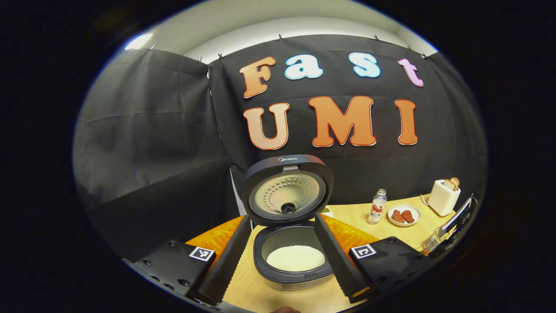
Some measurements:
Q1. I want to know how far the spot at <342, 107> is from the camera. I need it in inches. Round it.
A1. 26 inches

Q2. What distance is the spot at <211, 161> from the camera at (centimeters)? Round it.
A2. 85 centimeters

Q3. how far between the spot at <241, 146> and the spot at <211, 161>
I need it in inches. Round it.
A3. 10 inches

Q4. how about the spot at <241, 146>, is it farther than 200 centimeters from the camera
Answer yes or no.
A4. no

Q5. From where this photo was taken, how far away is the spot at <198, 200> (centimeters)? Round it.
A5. 69 centimeters

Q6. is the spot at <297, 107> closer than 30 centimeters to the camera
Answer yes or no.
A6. no

